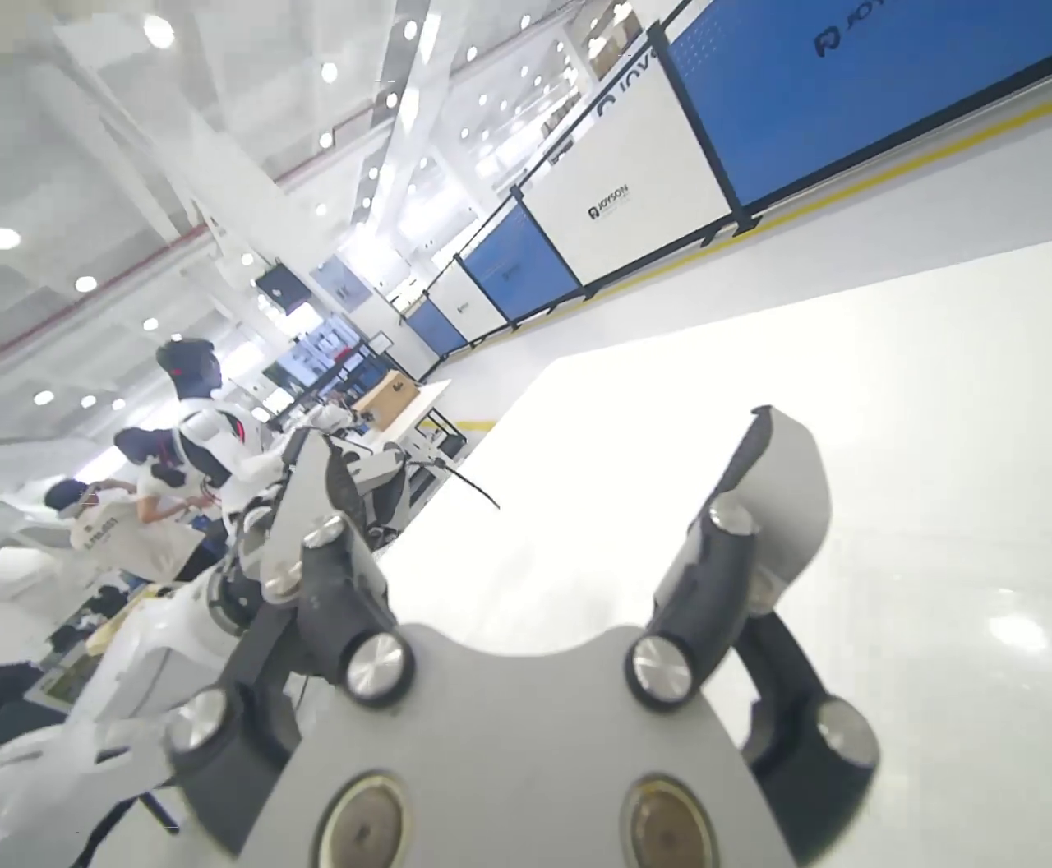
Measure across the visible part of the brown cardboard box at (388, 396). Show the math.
Actual size ≈ 27.9 cm
Edge pixels: (372, 413), (408, 378)
Size in the image = sqrt((408 - 372)^2 + (413 - 378)^2) = 50 px
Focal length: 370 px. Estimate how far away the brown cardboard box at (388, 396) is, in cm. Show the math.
Distance = focal length * actual size / size in the image = 370 * 27.9 / 50 = 206.5 cm
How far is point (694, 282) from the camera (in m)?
2.171
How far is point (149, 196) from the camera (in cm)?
345.3
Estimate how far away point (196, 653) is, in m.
0.262
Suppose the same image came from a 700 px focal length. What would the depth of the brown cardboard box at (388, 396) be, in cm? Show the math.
Distance = focal length * actual size / size in the image = 700 * 27.9 / 50 = 390.6 cm
